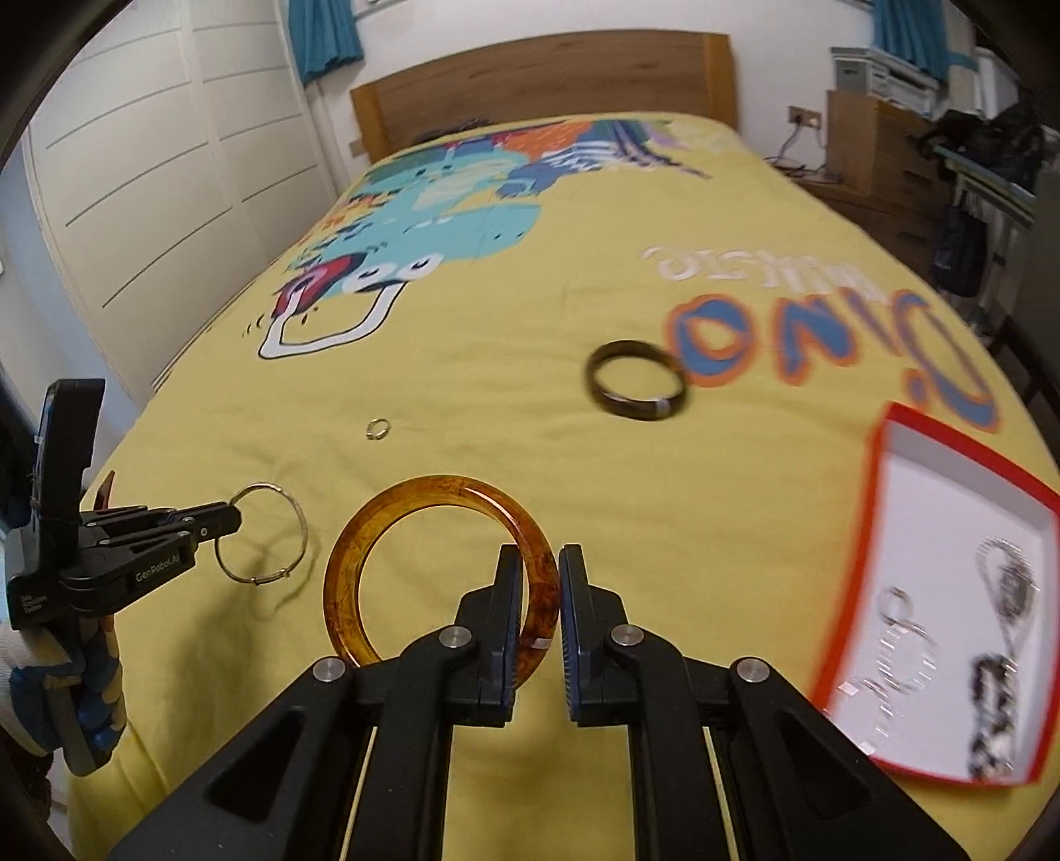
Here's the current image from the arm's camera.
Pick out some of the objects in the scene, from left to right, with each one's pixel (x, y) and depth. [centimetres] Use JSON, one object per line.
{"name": "small gold ring", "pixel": [377, 429], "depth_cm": 29.8}
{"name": "dark brown bangle", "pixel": [612, 403], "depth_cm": 26.2}

